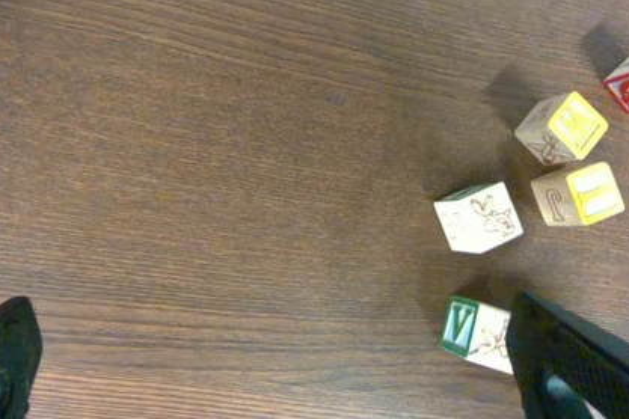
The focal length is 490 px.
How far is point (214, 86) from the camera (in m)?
0.279
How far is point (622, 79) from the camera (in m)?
0.312
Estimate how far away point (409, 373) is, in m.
0.272
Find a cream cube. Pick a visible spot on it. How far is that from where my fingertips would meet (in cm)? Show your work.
Where the fingertips would meet: pixel (272, 322), depth ~ 9.5 cm
Cream cube: pixel (475, 213), depth ~ 26.2 cm
Ahead = object depth - fingertip depth = 26.2 - 9.5 = 16.7 cm
Right of the fingertips ~ 10.7 cm
Down from the fingertips ~ 0.1 cm
Distance = sqrt(ahead**2 + right**2 + down**2) = sqrt(16.7**2 + 10.7**2 + 0.1**2) = 19.8 cm
